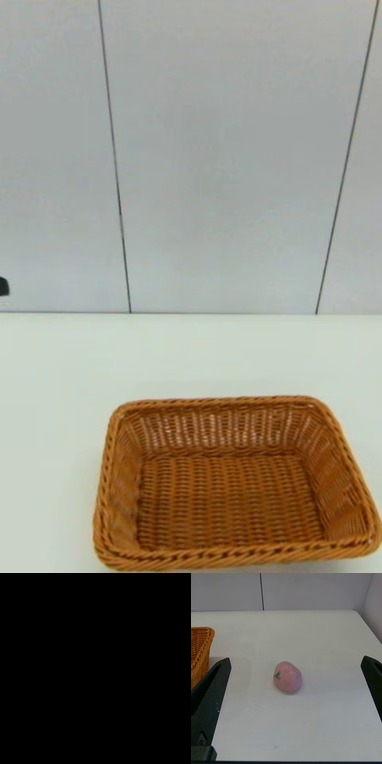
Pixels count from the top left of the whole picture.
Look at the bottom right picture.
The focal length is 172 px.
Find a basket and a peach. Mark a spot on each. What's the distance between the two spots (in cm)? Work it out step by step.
Basket: pixel (203, 652), depth ≈ 32.9 cm
Peach: pixel (287, 676), depth ≈ 30.8 cm
Offset across the image ≈ 16.9 cm
Depth offset = 32.9 - 30.8 = 2.1 cm
Distance = sqrt(offset across the image^2 + depth offset^2) = sqrt(16.9^2 + 2.1^2) = 17.0 cm
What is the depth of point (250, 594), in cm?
63.2
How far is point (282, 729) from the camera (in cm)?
27.7
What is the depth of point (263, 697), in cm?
33.0
